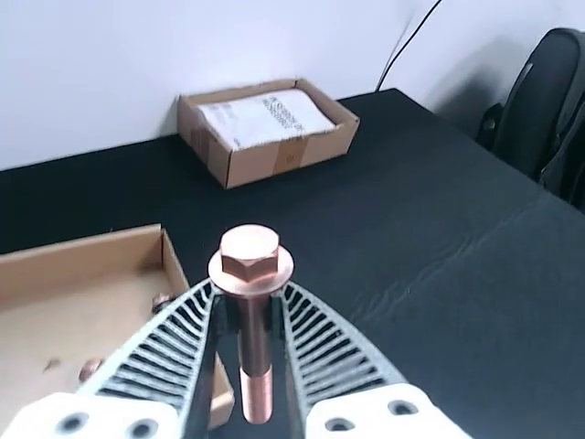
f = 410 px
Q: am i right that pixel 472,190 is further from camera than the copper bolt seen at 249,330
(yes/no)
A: yes
